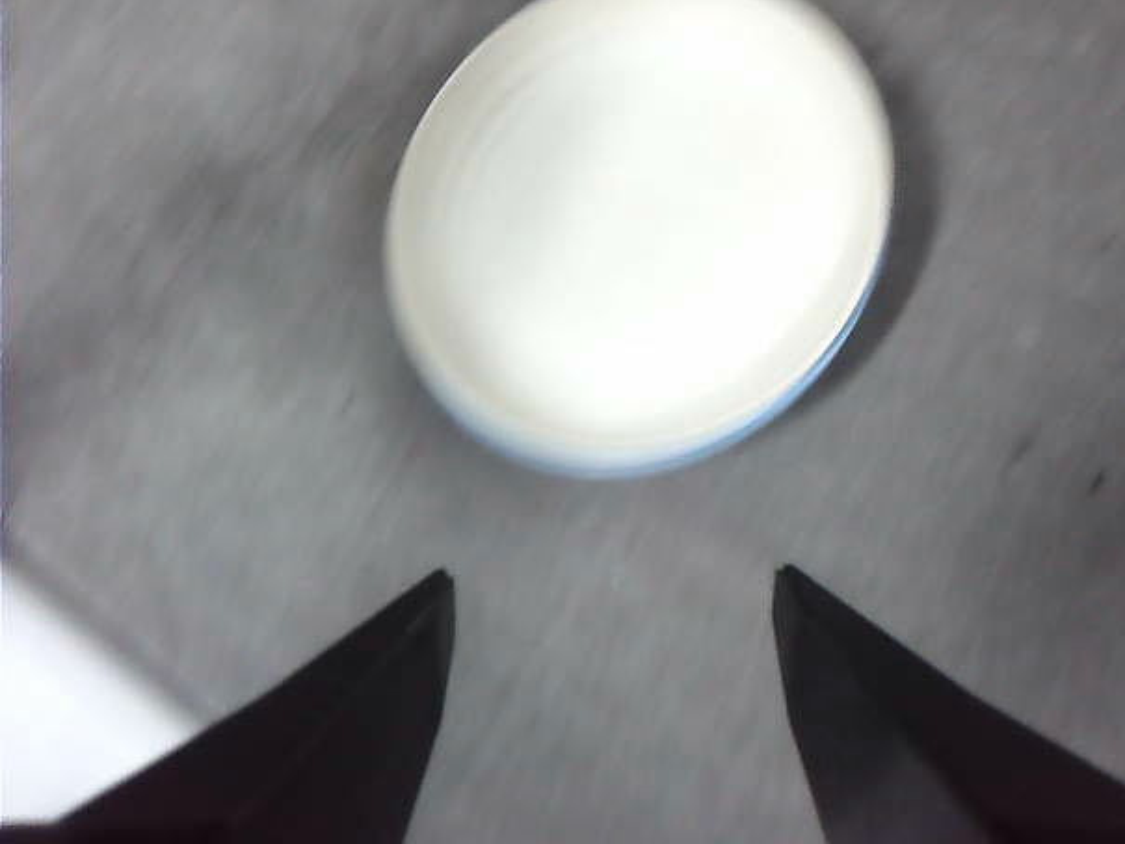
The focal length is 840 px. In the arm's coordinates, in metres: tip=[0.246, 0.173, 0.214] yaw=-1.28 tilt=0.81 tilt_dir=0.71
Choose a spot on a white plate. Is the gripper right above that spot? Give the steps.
White plate: pixel (638, 212)
Where the gripper would land: (823, 661)
Gap right in the picture ≈ -0.059 m
Gap up in the picture ≈ 0.178 m
Picture right, in the arm's axes = (cos(yaw), sin(yaw)) = (cos(-1.28), sin(-1.28)) = (0.287, -0.958)
Picture up, in the arm's axes = (-sin(yaw), cos(yaw)) = (0.958, 0.287)
Move = gap right · picture right + gap up · picture up = -0.059 · (0.287, -0.958) + 0.178 · (0.958, 0.287) = (0.154, 0.108) m
Goal = tip + move = (0.246, 0.173) + (0.154, 0.108) = (0.400, 0.281) m
Length of the move = √(0.154² + 0.108²) = 0.188 m
Lined up (within 0.02 m)? 0.188 ≥ 0.02, so no
